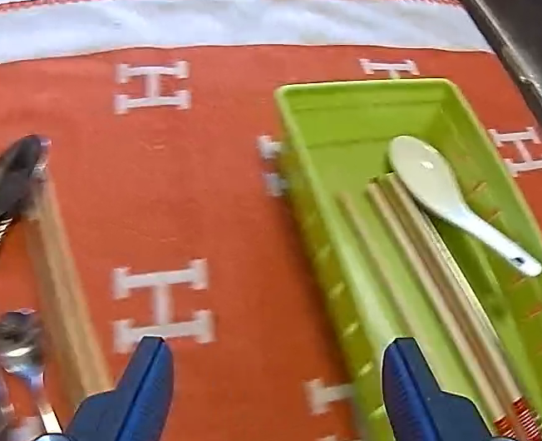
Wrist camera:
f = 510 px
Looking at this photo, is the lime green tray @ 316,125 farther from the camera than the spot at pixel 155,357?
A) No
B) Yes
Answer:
B
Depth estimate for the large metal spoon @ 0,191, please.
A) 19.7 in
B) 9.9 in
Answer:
B
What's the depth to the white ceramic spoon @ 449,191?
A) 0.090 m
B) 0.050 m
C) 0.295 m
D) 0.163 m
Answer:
C
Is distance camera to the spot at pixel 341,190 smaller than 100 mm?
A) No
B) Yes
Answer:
A
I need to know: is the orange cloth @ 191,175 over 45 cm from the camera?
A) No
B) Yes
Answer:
A
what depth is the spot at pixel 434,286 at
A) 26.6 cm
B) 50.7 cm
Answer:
A
